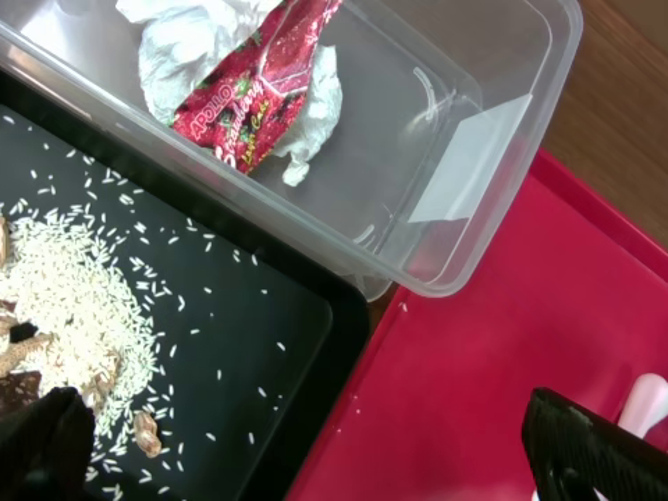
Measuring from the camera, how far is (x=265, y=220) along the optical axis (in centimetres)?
25.7

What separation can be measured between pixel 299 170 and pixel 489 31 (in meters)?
0.147

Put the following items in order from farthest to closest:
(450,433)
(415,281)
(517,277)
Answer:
(517,277)
(450,433)
(415,281)

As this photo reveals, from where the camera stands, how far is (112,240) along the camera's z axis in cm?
25.8

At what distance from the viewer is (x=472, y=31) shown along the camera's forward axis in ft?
0.974

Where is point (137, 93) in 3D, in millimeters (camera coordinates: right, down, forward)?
(-120, -95, 268)

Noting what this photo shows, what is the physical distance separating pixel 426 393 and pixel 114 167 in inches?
9.88

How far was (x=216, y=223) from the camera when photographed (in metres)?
0.271

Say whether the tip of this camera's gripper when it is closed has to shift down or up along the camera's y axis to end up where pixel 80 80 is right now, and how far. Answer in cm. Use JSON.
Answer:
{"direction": "up", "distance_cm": 10.1}

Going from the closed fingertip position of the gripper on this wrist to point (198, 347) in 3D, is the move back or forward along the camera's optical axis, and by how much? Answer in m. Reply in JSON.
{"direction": "forward", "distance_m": 0.175}

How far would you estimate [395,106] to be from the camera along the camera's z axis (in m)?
0.324

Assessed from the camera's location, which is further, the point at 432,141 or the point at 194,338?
the point at 432,141

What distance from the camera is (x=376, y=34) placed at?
1.057 feet

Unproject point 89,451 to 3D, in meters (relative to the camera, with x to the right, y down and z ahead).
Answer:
(-0.053, 0.043, 0.093)

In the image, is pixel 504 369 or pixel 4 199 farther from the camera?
pixel 504 369

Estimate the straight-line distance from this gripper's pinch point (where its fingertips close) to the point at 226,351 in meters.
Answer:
0.193

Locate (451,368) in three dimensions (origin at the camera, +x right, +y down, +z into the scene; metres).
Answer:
(0.083, 0.084, 0.326)

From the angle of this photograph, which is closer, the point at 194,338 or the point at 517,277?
the point at 194,338

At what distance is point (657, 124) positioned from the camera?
0.411m

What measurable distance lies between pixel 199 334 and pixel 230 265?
0.046 m

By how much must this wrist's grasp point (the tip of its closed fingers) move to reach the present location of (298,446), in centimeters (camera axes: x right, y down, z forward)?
(-1.5, 8.2, 17.1)

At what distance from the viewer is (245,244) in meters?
0.278

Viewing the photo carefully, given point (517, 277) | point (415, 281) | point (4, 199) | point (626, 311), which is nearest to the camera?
point (415, 281)

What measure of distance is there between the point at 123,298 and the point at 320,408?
134mm

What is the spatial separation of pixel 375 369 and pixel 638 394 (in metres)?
0.227

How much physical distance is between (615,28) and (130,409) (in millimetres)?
485

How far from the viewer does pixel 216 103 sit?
0.250 m
